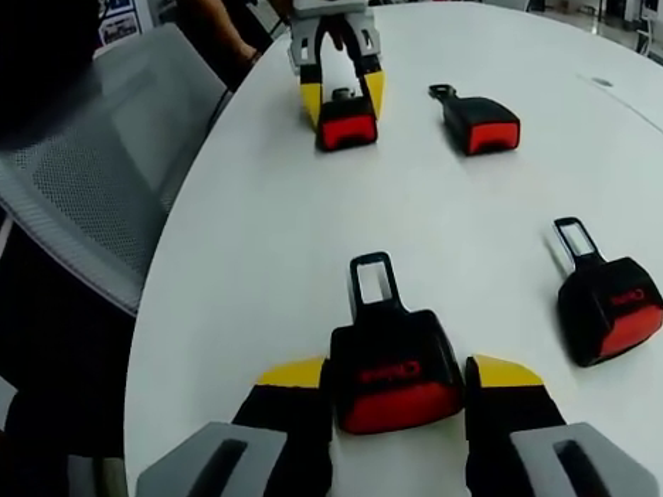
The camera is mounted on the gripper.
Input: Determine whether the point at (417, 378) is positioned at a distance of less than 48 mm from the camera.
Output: Nope.
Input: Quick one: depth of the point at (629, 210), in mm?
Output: About 140 mm.
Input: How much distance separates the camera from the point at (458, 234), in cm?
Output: The point at (458, 234) sits about 17.1 cm away.
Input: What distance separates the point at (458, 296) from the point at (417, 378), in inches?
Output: About 2.4 in, straight-line.
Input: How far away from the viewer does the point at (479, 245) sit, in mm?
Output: Around 161 mm.
